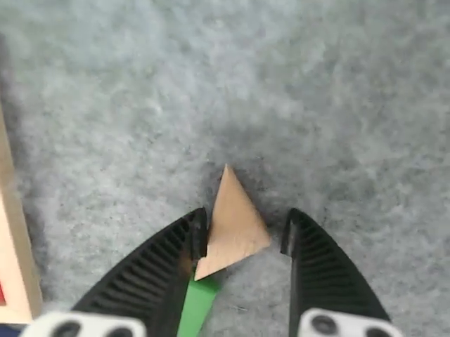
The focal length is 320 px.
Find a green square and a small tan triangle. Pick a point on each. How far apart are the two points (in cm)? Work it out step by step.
Green square: at (197, 304), depth ≈ 13.1 cm
Small tan triangle: at (232, 218), depth ≈ 12.1 cm
Gap in the image plane ≈ 3.9 cm
Depth gap = 13.1 − 12.1 = 1.0 cm
Distance = √(gap in the image plane² + depth gap²) = √(3.9² + 1.0²) = 4.0 cm
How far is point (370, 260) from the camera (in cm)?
13.3
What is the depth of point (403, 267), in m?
0.134
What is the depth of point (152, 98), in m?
0.109
